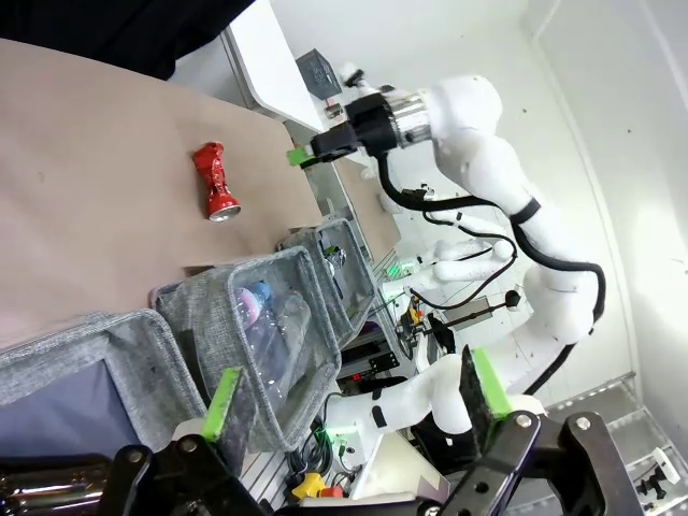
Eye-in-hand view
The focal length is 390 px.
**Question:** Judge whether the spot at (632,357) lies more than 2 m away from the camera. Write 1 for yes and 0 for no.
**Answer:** 1

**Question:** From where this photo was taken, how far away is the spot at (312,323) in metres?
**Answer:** The range from the camera to the spot at (312,323) is 0.66 m.

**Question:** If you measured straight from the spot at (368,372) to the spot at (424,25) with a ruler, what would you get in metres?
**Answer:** The estimated distance from the spot at (424,25) to the spot at (368,372) is 2.67 m.

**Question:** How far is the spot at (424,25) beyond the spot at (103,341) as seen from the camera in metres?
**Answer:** Measured from the camera, the spot at (424,25) sits behind the spot at (103,341) by 2.40 m.

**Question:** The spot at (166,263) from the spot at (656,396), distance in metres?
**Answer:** The Euclidean distance from the spot at (166,263) to the spot at (656,396) measures 4.12 m.

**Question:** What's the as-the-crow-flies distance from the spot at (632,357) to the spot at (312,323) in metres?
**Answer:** The spot at (632,357) and the spot at (312,323) sit about 3.93 m from each other.

